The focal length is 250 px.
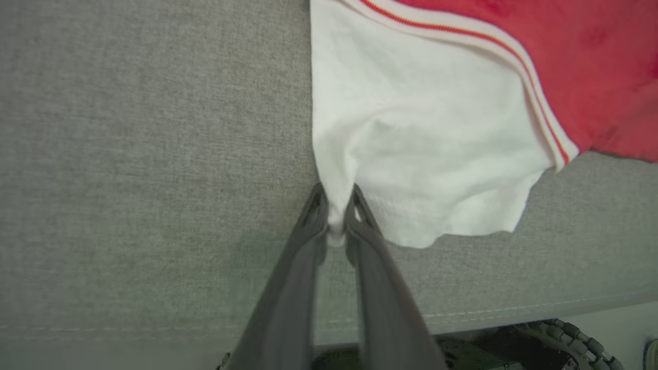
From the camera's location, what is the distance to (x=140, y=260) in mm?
92

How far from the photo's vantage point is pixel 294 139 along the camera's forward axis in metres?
0.106

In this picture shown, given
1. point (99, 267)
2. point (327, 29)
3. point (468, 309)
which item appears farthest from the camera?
point (468, 309)

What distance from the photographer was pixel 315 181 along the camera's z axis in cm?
10.7

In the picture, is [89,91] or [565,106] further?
[565,106]

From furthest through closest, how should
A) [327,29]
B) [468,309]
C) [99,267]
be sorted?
[468,309] > [327,29] > [99,267]

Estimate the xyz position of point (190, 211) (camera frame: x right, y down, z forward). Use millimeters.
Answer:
(-53, 13, 96)

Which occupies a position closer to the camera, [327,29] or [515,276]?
[327,29]

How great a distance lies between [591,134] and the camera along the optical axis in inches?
5.37

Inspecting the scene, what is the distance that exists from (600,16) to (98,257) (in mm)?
291

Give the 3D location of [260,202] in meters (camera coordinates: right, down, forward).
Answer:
(-0.027, 0.010, 0.102)

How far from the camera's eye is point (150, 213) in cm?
9.2

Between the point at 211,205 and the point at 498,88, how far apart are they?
5.69 inches

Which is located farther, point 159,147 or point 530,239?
point 530,239

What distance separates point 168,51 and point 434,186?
126mm

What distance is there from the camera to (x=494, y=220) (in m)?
0.128

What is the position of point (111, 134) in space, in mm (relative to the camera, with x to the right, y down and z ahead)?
(-80, -16, 90)

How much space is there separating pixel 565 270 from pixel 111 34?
25.4cm

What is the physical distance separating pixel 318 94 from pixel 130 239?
0.093m

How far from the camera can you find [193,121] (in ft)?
0.319

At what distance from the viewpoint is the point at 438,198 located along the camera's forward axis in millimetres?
116

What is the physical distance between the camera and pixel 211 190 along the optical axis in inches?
3.85

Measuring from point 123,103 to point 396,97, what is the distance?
0.365ft
